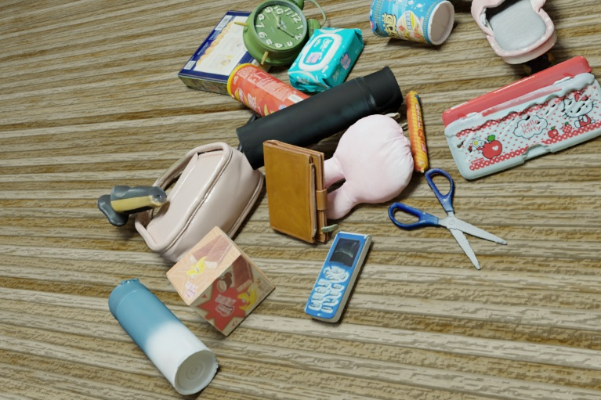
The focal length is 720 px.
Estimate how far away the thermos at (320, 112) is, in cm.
106.1
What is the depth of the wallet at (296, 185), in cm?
99.5
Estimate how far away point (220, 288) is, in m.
0.932
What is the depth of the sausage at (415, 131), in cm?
103.3
